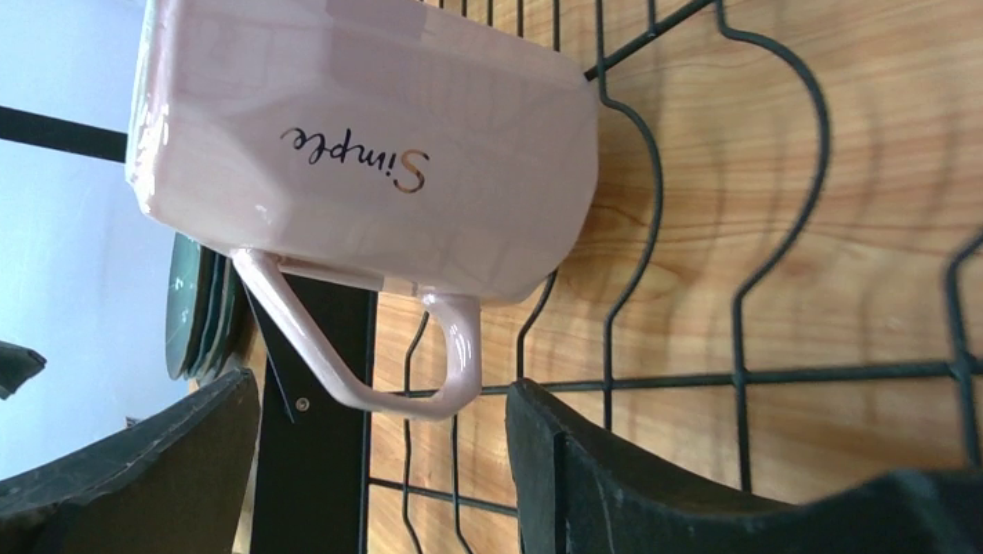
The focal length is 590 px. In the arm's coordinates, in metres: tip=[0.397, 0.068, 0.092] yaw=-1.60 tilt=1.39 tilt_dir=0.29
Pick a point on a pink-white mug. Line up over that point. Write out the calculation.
Pink-white mug: pixel (362, 134)
Going straight down, the gripper lands at: (380, 383)
Gap right in the picture ~ 0.030 m (measured parallel to the ground, though from here the point appears left of the landing spot)
Gap up in the picture ~ 0.048 m
Picture right, in the arm's axes = (cos(yaw), sin(yaw)) = (cos(-1.60), sin(-1.60)) = (-0.029, -1.000)
Picture up, in the arm's axes = (-sin(yaw), cos(yaw)) = (1.000, -0.029)
Move = gap right * picture right + gap up * picture up = 0.030 * (-0.029, -1.000) + 0.048 * (1.000, -0.029) = (0.047, -0.031) m
New position = tip + move = (0.397, 0.068) + (0.047, -0.031) = (0.444, 0.037) m
Length of the move = sqrt(0.047**2 + (-0.031)**2) = 0.056 m
Already lined up (within 0.02 m)? 0.056 >= 0.02, so no
